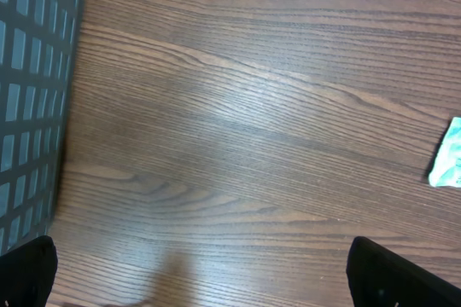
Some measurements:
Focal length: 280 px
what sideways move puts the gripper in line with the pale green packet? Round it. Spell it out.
Right: thirty-two centimetres
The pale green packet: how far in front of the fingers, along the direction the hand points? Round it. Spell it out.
Twenty-three centimetres
